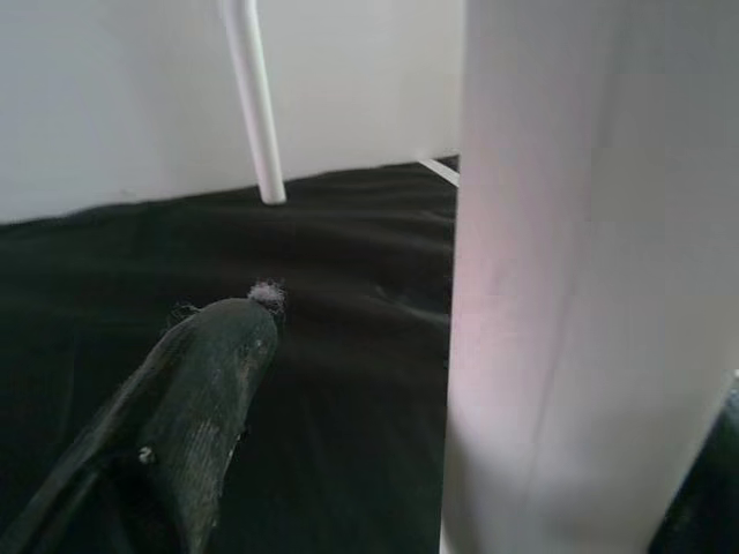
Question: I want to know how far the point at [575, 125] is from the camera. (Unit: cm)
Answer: roughly 5.1 cm

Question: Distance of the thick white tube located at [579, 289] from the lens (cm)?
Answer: roughly 5.7 cm

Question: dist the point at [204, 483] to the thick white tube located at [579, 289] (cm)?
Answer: roughly 5.7 cm

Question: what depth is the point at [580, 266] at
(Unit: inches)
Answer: roughly 2.2 in

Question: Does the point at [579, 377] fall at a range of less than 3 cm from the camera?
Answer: no

